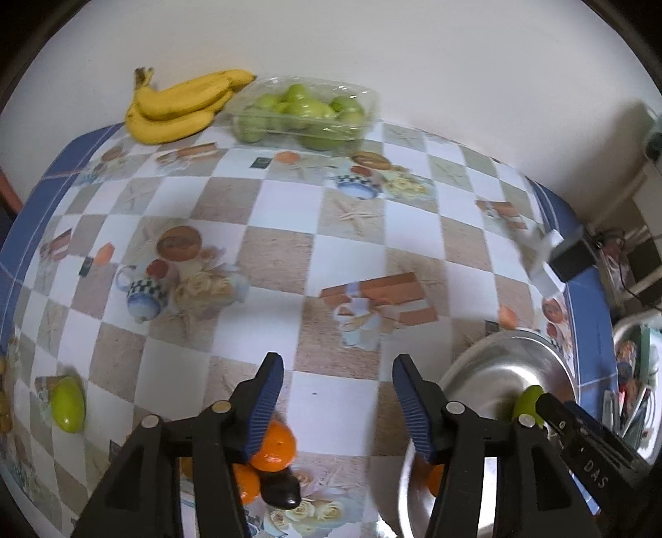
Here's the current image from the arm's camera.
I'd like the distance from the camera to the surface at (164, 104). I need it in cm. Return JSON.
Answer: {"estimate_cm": 22.7}
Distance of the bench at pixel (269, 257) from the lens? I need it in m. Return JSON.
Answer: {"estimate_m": 0.219}
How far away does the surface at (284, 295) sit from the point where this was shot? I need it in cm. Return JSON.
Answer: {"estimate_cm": 20.7}
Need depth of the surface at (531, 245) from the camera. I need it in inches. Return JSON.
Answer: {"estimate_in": 11.2}
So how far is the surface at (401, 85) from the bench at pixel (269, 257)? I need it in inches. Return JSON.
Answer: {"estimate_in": 13.1}
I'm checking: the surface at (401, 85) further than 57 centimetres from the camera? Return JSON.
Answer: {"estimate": false}
